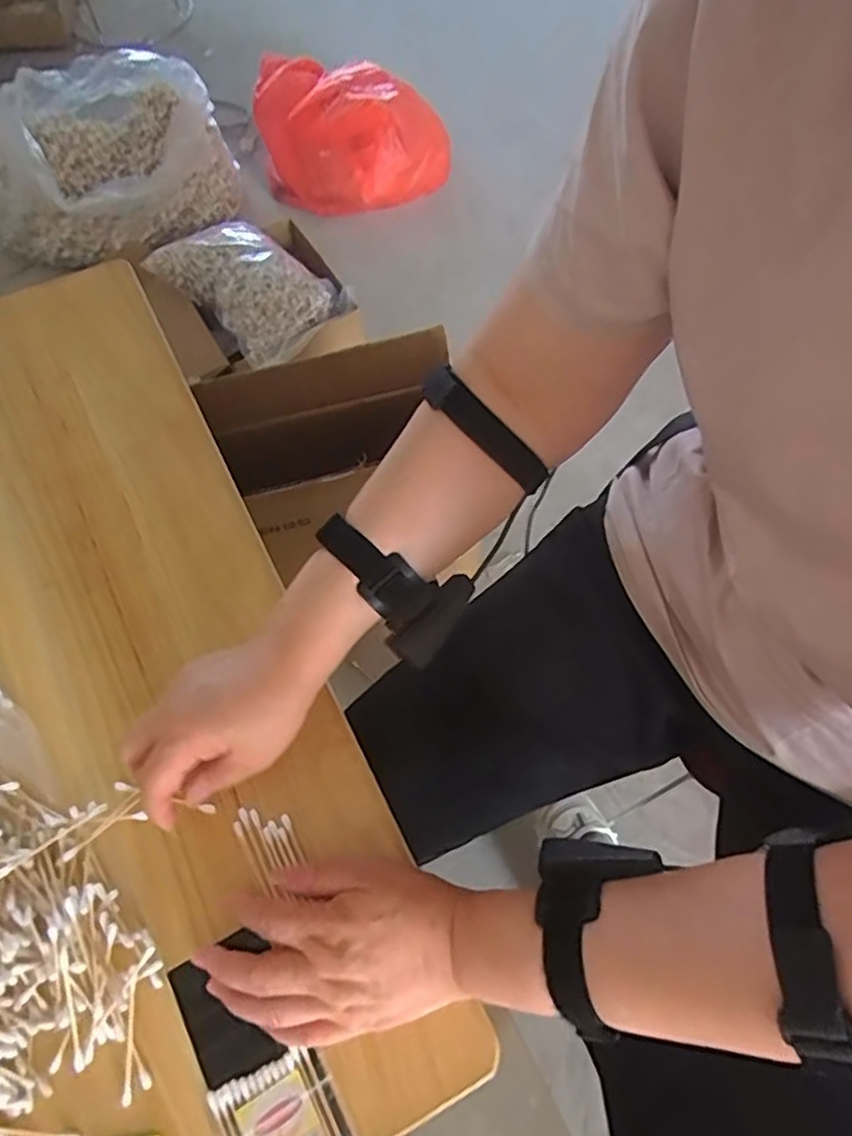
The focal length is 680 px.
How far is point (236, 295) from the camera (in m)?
1.202
